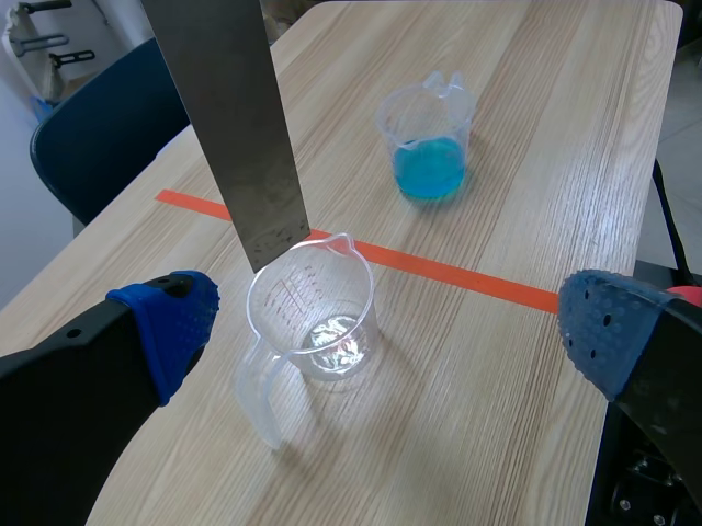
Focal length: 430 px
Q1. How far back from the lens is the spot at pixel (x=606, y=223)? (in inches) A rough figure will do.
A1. That's 15 in.

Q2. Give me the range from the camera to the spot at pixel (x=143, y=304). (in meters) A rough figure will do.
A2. Around 0.09 m.

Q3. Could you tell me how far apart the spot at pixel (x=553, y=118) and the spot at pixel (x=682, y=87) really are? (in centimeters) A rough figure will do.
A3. That's roughly 153 cm.

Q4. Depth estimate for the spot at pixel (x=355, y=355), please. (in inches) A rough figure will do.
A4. It's roughly 13 in from the lens.

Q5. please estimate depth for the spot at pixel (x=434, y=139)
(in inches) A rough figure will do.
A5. 15 in.

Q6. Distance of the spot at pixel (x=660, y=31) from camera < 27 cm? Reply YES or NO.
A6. NO

